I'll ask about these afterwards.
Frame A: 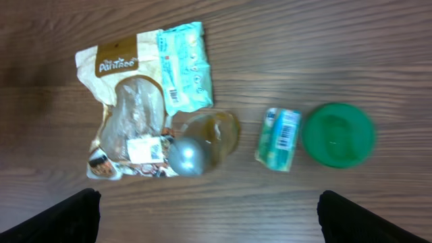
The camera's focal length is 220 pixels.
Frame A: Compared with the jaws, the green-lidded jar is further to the right in the image.
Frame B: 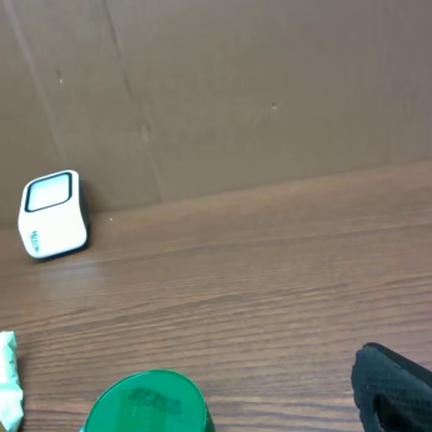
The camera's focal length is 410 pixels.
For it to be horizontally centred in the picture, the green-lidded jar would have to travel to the right.
